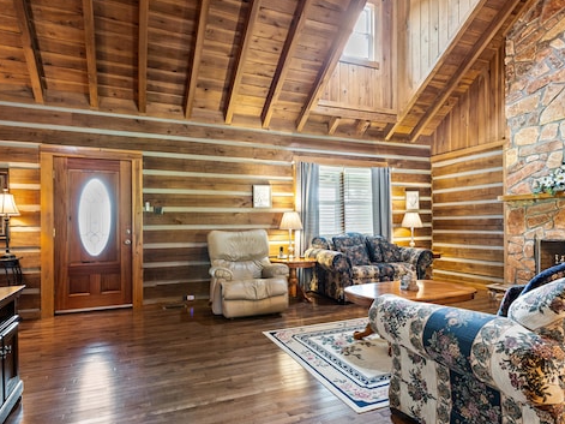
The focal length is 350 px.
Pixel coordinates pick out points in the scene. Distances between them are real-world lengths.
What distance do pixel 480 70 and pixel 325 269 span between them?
14.2 ft

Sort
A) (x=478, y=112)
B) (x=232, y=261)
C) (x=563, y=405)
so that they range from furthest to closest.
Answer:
1. (x=478, y=112)
2. (x=232, y=261)
3. (x=563, y=405)

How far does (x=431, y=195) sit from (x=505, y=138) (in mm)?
1658

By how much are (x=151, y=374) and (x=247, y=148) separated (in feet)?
12.0

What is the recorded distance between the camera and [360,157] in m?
6.36

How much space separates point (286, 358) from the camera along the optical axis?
9.49 ft

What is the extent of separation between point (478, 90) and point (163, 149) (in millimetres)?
5275

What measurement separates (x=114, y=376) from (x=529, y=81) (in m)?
6.40

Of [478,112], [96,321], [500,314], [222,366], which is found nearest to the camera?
[500,314]

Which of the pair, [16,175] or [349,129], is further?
[349,129]

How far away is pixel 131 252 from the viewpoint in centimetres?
470

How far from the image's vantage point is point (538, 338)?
127 centimetres

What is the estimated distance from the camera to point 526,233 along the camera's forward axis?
5284 mm

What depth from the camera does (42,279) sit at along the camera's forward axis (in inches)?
167

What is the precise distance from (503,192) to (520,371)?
5307 millimetres

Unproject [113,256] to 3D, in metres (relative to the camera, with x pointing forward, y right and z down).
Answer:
(4.63, -2.27, 0.60)

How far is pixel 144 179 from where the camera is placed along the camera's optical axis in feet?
15.8

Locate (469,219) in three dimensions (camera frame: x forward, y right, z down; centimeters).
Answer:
(630, 328, 14)

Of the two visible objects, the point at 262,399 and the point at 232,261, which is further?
the point at 232,261

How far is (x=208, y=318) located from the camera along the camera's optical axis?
4.12m

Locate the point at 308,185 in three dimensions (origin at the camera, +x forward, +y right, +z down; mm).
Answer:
(5738, 418, -415)

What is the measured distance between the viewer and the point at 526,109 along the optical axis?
17.6 feet

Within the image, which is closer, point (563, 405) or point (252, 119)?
point (563, 405)
